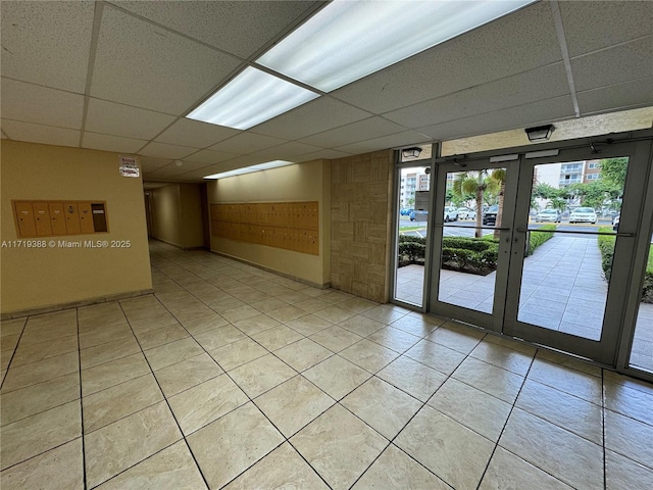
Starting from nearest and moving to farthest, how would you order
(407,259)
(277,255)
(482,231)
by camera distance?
1. (482,231)
2. (277,255)
3. (407,259)

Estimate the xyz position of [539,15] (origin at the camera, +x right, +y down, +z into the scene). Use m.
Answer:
(0.98, -1.06, 1.19)

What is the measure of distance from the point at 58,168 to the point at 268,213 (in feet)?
11.2

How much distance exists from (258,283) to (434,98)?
4.44 meters

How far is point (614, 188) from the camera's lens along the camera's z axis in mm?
2443

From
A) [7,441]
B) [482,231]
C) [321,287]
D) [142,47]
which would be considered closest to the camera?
[142,47]

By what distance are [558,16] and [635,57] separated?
2.42 ft

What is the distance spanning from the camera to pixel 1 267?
3.48 meters

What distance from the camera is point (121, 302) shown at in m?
4.24

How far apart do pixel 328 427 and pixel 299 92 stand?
250 cm

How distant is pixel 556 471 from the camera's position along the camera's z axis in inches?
60.5

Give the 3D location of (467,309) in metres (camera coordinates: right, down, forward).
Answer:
(1.88, 0.86, 3.44)

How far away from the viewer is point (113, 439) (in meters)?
1.72

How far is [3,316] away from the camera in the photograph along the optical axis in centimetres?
350

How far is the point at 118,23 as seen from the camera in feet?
4.10

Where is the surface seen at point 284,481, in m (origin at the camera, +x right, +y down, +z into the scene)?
(-0.24, 1.34, 1.46)

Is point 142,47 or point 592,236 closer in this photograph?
point 142,47

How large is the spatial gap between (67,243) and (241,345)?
331 cm

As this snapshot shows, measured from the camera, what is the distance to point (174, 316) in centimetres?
368

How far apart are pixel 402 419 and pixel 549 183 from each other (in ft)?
9.30

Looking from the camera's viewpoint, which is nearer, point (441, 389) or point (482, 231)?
point (441, 389)

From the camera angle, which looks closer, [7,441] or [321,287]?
[7,441]

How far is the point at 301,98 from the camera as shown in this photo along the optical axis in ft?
6.99
